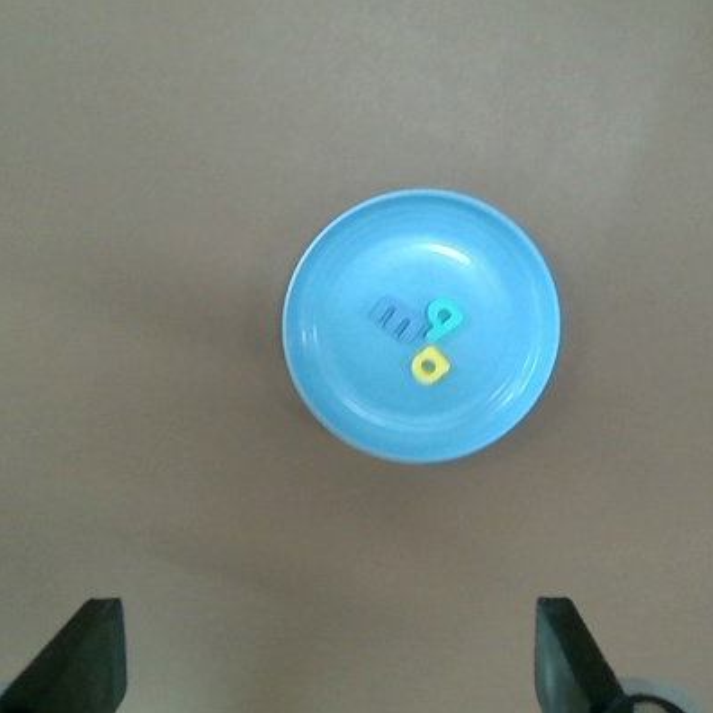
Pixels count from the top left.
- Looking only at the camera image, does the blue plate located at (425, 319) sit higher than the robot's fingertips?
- Yes.
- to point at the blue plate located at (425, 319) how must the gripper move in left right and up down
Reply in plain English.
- It needs 46 millimetres to the right and 54 millimetres up.
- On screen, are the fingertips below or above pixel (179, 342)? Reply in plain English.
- In the image, the fingertips are below pixel (179, 342).
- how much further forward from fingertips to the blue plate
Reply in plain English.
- Approximately 355 millimetres.
